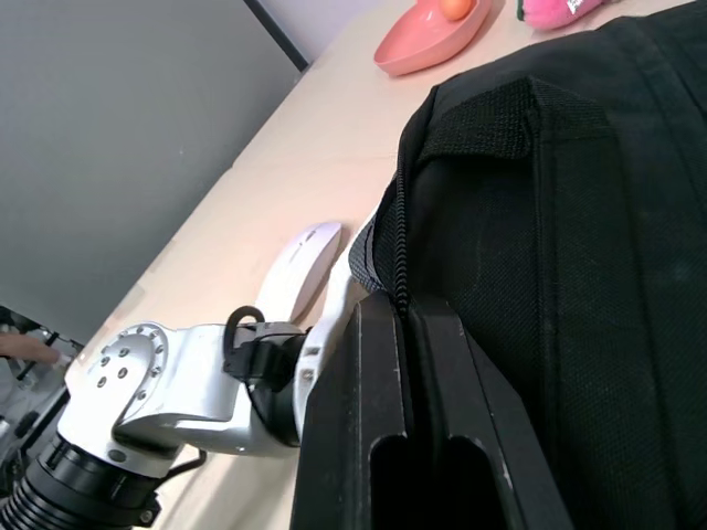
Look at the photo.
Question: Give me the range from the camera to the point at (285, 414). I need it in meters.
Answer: Looks like 0.181 m.

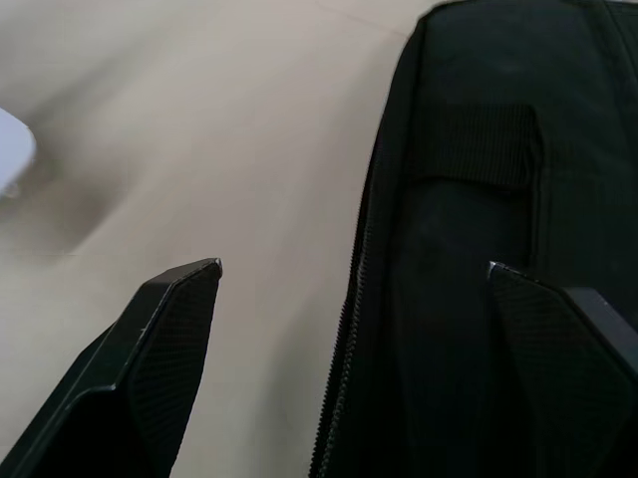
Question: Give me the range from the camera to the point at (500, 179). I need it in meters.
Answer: Looks like 0.144 m.

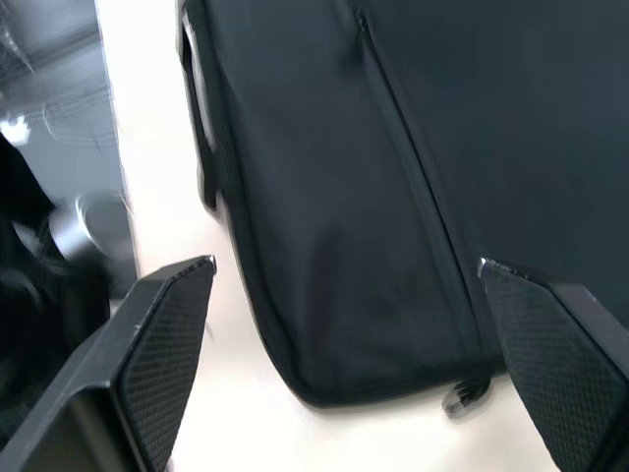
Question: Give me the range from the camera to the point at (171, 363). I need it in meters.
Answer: Looks like 0.073 m.

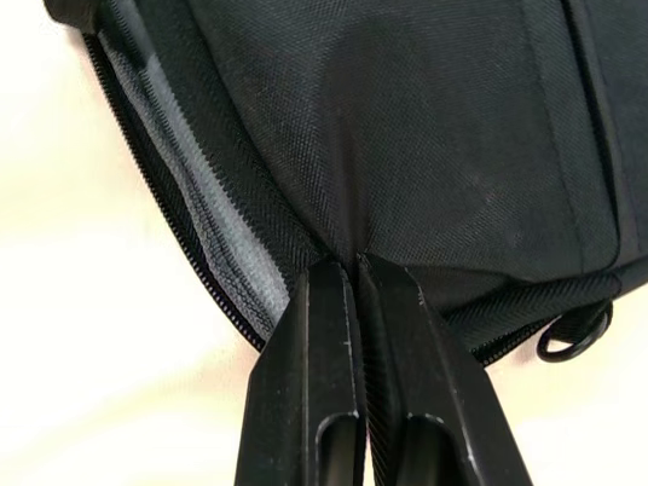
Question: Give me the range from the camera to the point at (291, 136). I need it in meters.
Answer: Looks like 0.092 m.

